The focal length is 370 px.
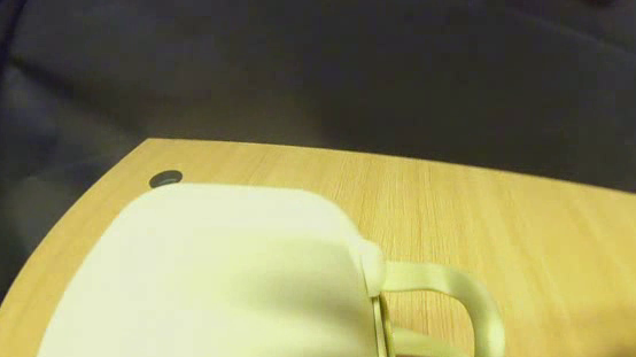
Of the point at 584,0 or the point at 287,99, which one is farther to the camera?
the point at 287,99

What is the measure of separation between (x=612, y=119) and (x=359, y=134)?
0.422 meters

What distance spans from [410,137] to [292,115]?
0.652ft

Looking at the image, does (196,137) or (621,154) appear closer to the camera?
(621,154)

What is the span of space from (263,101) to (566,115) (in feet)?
1.607

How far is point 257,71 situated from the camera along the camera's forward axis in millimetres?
569

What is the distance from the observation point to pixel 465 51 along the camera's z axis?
0.472 meters

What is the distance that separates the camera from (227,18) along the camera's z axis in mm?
517

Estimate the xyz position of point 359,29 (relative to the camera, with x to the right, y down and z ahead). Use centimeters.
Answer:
(4.0, -24.4, 49.6)

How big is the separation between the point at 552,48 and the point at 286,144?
1.485 feet

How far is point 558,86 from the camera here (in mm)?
454

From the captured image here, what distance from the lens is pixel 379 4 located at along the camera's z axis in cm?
46.3

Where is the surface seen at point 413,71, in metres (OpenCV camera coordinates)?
(0.129, -0.182, 0.515)

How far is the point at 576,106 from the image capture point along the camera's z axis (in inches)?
18.14

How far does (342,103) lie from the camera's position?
1.882ft

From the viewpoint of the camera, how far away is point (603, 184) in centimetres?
52.2

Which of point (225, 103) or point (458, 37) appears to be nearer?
point (458, 37)
